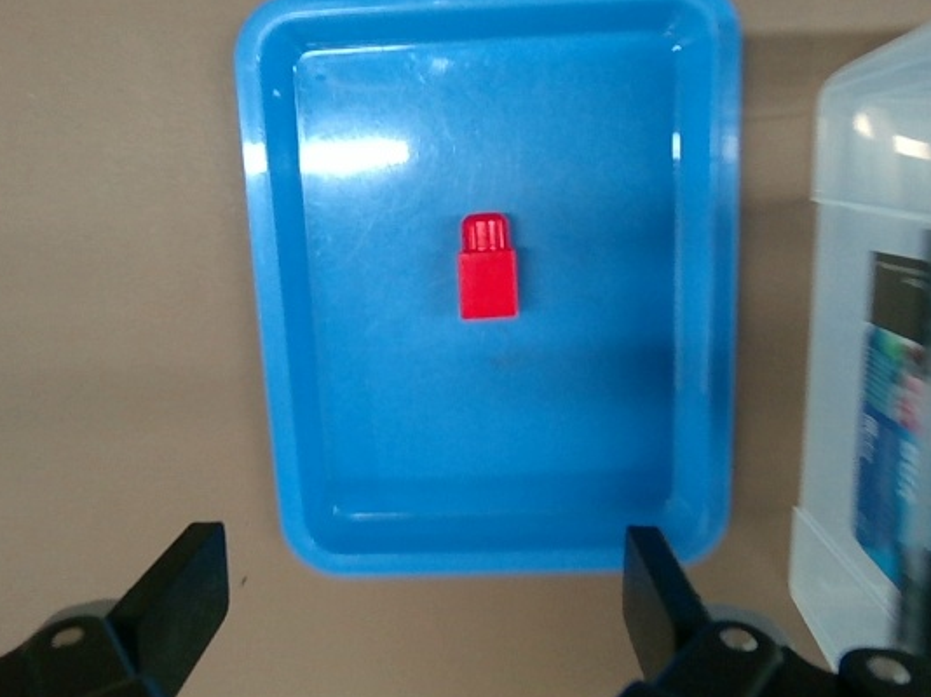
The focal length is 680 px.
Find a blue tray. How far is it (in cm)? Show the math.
Position in the image: (281, 323)
Opposite edges: (257, 292), (738, 265)
Span in the image = √((738 − 257)² + (292 − 265)²) = 482 px
Real span ≈ 26.8 cm
Depth = focal length × real span / span in the image = 680 × 26.8 / 482 = 37.8 cm
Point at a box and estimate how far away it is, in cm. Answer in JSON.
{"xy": [890, 145], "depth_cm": 28.9}
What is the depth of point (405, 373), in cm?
41.2
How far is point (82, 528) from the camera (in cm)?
43.8
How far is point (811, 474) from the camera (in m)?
0.407
